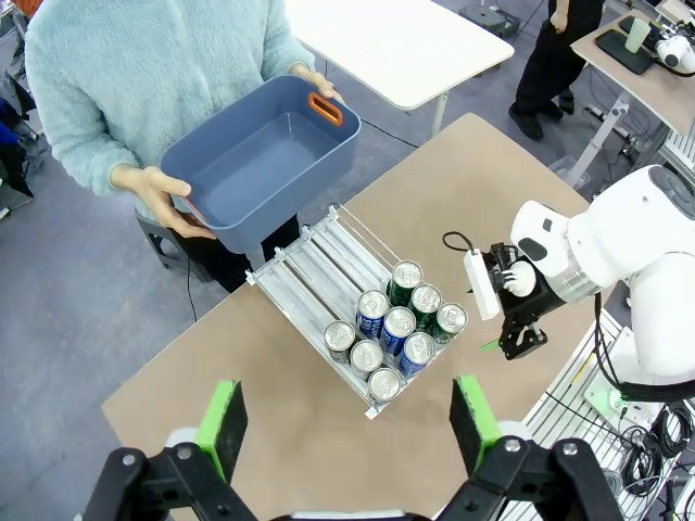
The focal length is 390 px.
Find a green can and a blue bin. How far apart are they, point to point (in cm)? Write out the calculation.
Green can: at (426, 301), depth ≈ 63.2 cm
Blue bin: at (268, 152), depth ≈ 65.3 cm
Difference across the image ≈ 36.9 cm
Depth difference = 65.3 - 63.2 = 2.1 cm
Distance = sqrt(difference across the image^2 + depth difference^2) = sqrt(36.9^2 + 2.1^2) = 37.0 cm
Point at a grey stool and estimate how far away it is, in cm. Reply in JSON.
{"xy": [175, 259], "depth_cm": 175.1}
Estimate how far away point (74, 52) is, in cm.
40.3
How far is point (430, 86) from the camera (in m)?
1.06
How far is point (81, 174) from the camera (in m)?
0.55
